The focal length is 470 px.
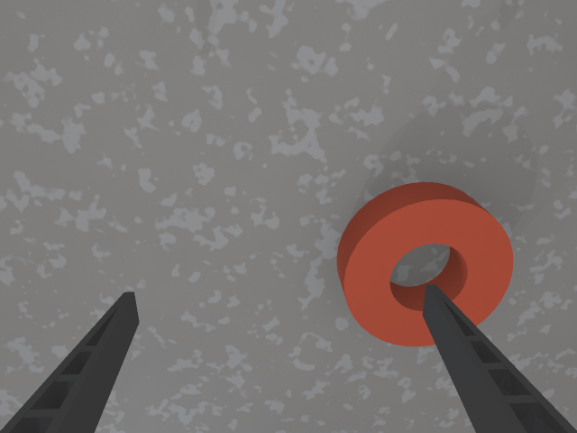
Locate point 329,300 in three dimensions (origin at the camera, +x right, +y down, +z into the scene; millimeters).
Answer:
(19, 39, 214)

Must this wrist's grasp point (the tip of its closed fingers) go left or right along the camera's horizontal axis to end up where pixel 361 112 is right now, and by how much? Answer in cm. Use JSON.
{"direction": "right", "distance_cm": 3.1}

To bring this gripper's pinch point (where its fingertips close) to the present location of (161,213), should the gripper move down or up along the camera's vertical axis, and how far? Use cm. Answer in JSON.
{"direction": "up", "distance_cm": 3.0}

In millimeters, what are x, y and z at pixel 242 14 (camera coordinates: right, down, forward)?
(-16, -70, 162)

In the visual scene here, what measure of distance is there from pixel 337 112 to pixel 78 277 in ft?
0.42

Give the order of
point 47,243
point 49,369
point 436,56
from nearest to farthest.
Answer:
1. point 436,56
2. point 47,243
3. point 49,369

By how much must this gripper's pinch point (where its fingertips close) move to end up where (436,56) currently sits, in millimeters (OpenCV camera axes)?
(57, -88, 17)

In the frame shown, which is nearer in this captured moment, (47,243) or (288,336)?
(47,243)

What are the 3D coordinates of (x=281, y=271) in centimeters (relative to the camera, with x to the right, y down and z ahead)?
(-0.3, 2.5, 20.6)

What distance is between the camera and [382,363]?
9.09 inches

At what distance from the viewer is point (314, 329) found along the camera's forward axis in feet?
0.72

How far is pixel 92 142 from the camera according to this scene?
0.18m

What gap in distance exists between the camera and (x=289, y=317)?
8.51 inches

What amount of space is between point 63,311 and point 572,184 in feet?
0.75

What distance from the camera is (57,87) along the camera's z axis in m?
0.17

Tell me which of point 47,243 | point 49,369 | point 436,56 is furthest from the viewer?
point 49,369

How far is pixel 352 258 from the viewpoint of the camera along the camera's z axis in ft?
0.60

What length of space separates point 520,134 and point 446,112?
33 millimetres

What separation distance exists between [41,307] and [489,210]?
20.0 centimetres

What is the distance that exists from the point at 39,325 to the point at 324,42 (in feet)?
0.56

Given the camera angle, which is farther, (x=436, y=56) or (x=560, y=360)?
(x=560, y=360)

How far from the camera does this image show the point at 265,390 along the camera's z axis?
23.3cm

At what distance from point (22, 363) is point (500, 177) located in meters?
0.23

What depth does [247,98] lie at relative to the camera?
0.17m

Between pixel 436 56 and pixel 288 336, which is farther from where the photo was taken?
pixel 288 336

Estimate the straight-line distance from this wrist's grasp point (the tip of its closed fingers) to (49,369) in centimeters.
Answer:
13.5

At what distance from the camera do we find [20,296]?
20.2cm
